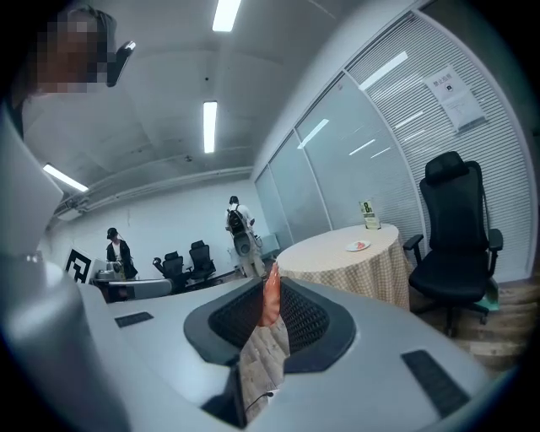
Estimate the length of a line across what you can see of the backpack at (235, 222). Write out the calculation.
Physical size: about 41.5 cm
Opposite edges: (232, 210), (239, 233)
Size in pixels = sqrt((239 - 232)^2 + (233 - 210)^2) = 24 px
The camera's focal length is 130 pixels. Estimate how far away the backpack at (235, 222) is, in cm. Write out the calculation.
Distance = focal length * physical size / size in pixels = 130 * 41.5 / 24 = 224.8 cm
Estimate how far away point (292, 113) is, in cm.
167.4
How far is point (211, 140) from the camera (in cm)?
201.6
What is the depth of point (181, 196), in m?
2.971
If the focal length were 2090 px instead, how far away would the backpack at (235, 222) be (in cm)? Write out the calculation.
Distance = focal length * physical size / size in pixels = 2090 * 41.5 / 24 = 3614.0 cm
